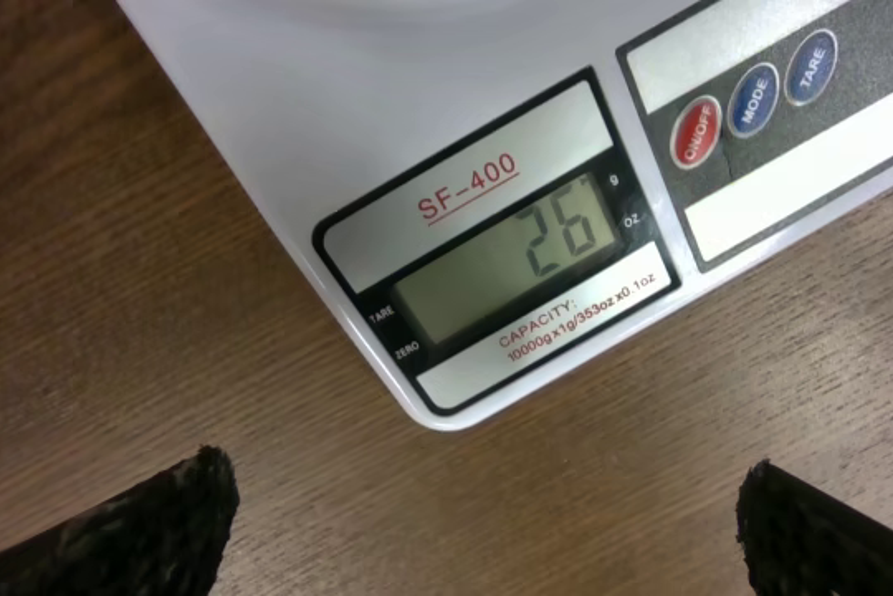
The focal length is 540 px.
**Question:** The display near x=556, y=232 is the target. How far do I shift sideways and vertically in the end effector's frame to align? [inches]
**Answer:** 0.6 in to the right; 1.3 in up

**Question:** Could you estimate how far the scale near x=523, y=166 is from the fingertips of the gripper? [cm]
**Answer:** about 6.5 cm

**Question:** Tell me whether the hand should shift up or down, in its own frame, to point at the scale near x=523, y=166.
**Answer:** up

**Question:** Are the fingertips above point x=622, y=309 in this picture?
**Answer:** no

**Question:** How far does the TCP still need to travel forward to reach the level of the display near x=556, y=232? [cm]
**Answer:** about 4.4 cm

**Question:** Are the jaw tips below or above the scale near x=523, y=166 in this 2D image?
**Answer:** below

